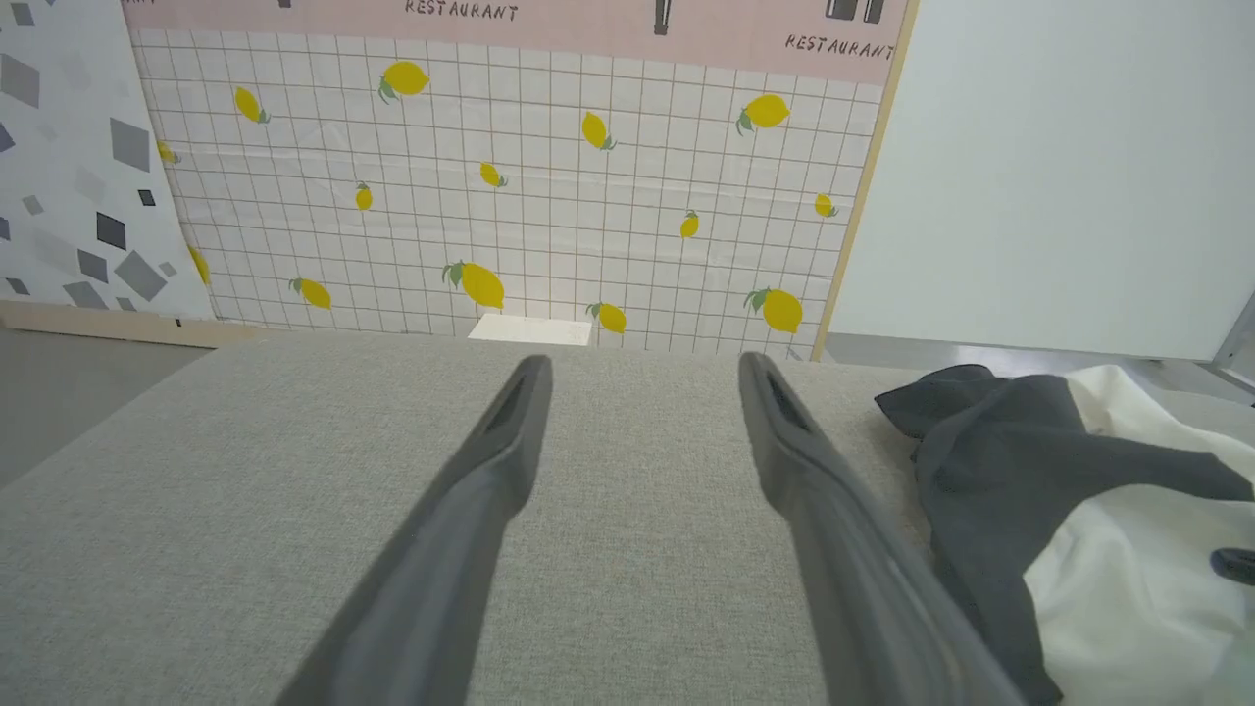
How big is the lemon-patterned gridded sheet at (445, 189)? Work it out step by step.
Actual span ≈ 124.7 cm
Edge pixels: (168, 172), (849, 214)
Span in pixels = √((849 - 168)² + (214 - 172)²) = 682 px
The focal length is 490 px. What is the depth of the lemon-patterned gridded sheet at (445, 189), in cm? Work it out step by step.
Distance from the camera = focal length × actual span / span in pixels = 490 × 124.7 / 682 = 89.6 cm
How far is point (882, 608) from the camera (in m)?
0.07
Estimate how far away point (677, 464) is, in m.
0.31
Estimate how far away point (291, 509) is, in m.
0.26
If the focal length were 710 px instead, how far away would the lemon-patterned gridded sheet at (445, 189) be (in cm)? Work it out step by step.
Distance from the camera = focal length × actual span / span in pixels = 710 × 124.7 / 682 = 129.8 cm
